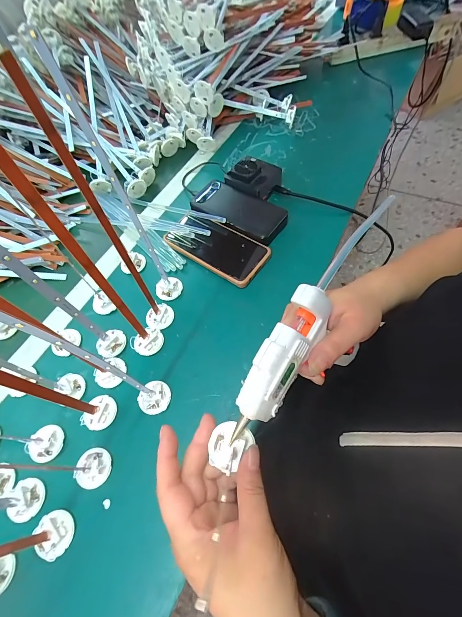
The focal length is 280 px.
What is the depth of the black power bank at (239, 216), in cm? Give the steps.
Edges: (201, 190), (281, 230)
Real span across the view ≈ 15.0 cm
Apparent span = √((281 - 201)² + (230 - 190)²) = 89 px
Distance from the camera = focal length · real span / apparent span = 280 · 15.0 / 89 = 47.2 cm
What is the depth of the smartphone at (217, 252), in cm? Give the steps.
Edges: (180, 222), (260, 269)
Real span across the view ≈ 14.4 cm
Apparent span = √((260 - 180)² + (269 - 222)²) = 93 px
Distance from the camera = focal length · real span / apparent span = 280 · 14.4 / 93 = 43.4 cm
